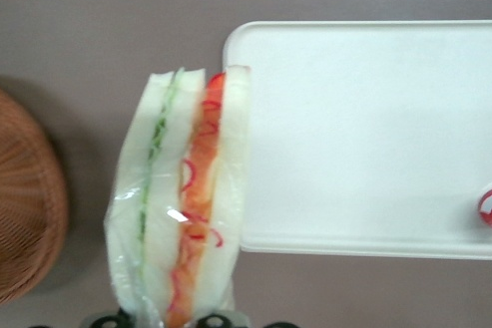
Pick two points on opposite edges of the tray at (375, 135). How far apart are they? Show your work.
Real span ≈ 27.5 cm
Edge pixels: (378, 21), (378, 255)
Span in the image = 255 - 21 = 234 px
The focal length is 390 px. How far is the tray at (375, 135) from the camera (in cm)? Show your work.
Distance from the camera = focal length · real span / span in the image = 390 · 27.5 / 234 = 45.8 cm
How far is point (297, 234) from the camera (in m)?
0.481
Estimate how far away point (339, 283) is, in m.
0.494
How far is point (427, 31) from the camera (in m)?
0.411
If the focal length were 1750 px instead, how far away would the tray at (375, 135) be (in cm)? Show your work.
Distance from the camera = focal length · real span / span in the image = 1750 · 27.5 / 234 = 205.7 cm
